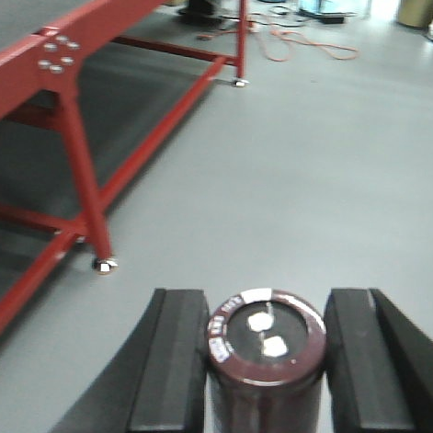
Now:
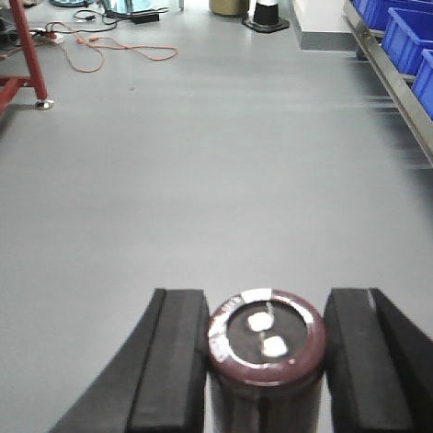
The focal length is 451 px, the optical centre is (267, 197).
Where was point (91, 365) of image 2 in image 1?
[250, 288]
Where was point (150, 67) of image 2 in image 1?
[332, 64]
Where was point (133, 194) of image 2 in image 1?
[301, 167]
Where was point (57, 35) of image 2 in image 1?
[255, 25]
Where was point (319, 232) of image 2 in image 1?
out of view
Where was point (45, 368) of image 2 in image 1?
[215, 280]
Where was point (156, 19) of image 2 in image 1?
[343, 22]
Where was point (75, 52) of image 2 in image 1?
[268, 42]
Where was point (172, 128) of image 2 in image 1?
[343, 119]
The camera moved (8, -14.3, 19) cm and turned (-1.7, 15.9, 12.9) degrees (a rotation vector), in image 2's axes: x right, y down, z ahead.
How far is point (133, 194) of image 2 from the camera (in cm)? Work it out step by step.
In image 1: (301, 167)
Lens distortion: small
Without the rotation = (301, 167) rotated by (1.7, -15.9, -12.9) degrees = (166, 160)
Disparity in y = 160 − 194 = -34 px
Pixels from centre = 160 − 197 = -37 px
Depth = (focal length × move down − pixels from centre × move ahead) ÷ disparity = (451 × (-14.3) − (-37) × 19) ÷ (-34) = (-6449.3 − (-703)) ÷ (-34) = -5746.3 ÷ (-34) = 169.0 cm
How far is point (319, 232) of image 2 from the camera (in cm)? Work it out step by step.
In image 1: out of view, so can't triangulate
Estimated depth ≈ 161.5 cm
